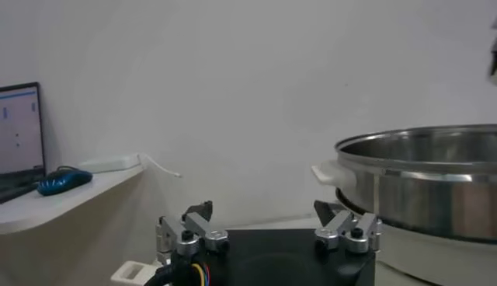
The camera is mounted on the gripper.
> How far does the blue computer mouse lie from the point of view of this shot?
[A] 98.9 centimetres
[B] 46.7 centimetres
B
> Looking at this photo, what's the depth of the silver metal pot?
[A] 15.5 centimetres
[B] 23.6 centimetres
B
